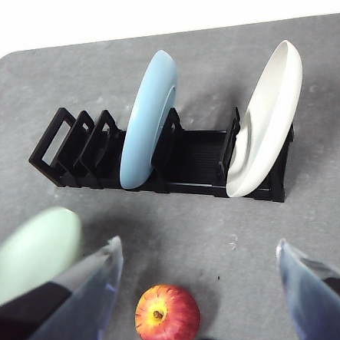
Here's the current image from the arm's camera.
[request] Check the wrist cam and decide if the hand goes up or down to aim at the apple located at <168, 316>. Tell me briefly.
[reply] Camera frame says down.
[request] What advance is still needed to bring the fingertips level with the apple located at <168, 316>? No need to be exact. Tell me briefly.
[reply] About 18 cm.
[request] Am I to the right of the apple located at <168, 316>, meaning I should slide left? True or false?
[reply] true
